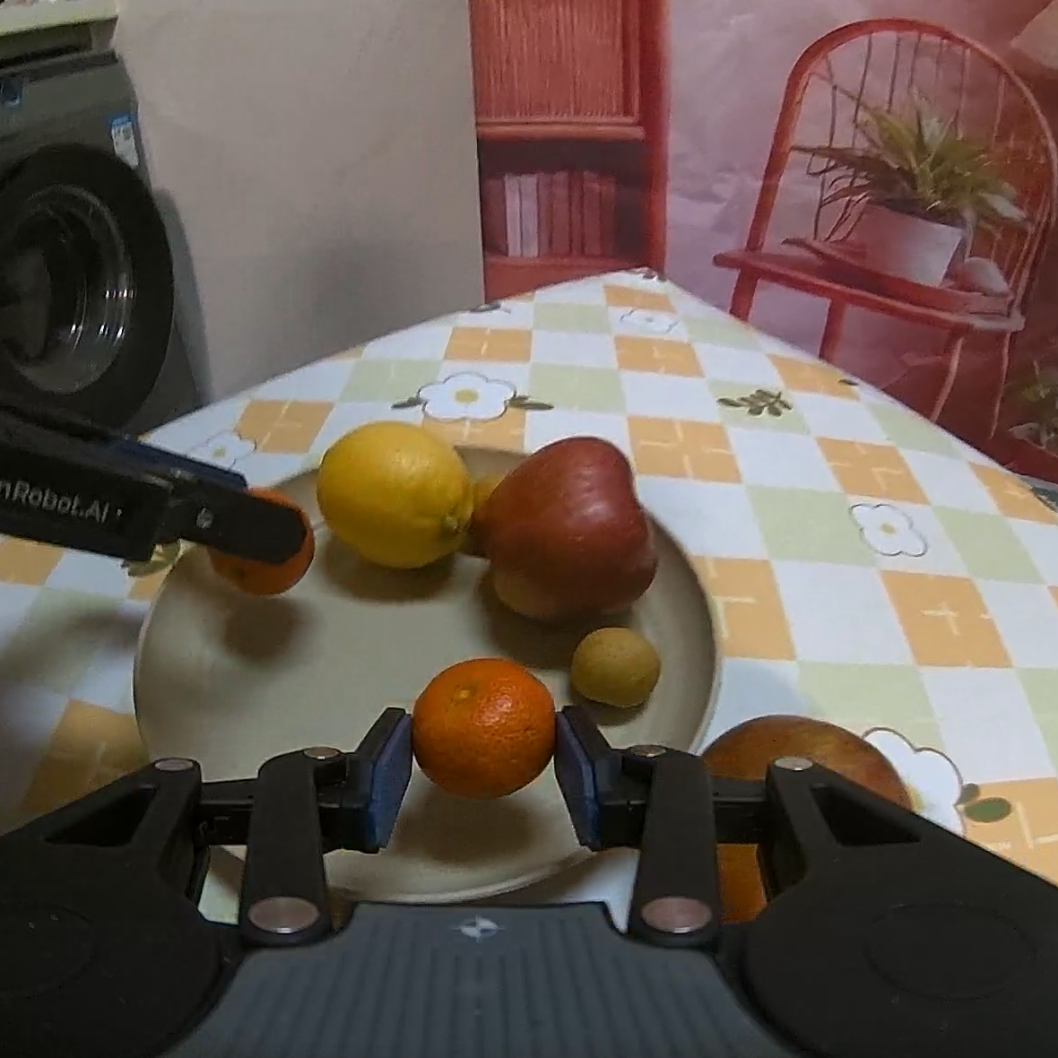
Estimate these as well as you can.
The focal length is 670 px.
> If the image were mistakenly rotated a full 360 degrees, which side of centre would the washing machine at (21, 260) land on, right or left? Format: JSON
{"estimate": "left"}
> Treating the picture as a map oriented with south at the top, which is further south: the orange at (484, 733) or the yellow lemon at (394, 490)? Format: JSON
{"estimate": "the yellow lemon"}
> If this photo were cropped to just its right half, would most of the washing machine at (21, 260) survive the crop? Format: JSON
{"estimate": "no"}
